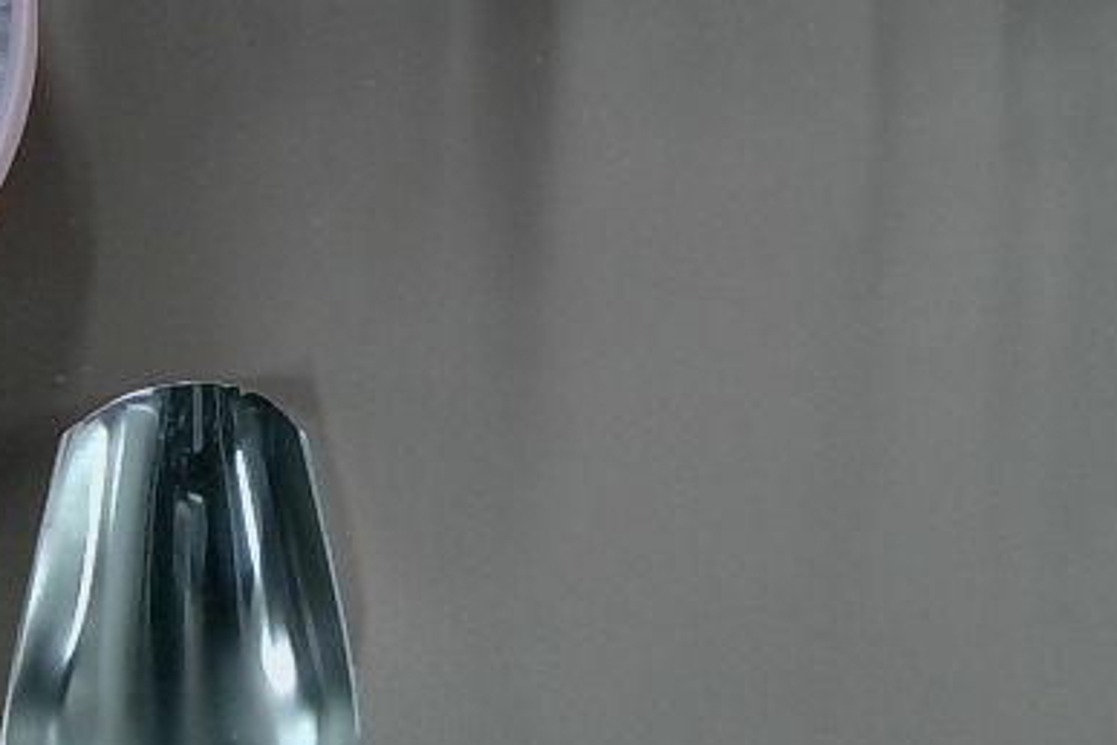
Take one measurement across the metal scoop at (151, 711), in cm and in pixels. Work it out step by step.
Actual size ≈ 9.5 cm
Endpoints: (7, 711), (356, 711)
Size in pixels = 356 − 7 = 349 px
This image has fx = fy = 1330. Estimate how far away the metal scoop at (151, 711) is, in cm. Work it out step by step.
Distance from the camera = focal length × actual size ÷ size in pixels = 1330 × 9.5 ÷ 349 = 36.2 cm
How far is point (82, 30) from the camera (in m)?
0.393
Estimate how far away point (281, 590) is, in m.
0.382
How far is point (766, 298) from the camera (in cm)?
41.2
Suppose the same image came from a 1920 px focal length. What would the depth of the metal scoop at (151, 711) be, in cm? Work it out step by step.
Distance from the camera = focal length × actual size ÷ size in pixels = 1920 × 9.5 ÷ 349 = 52.3 cm
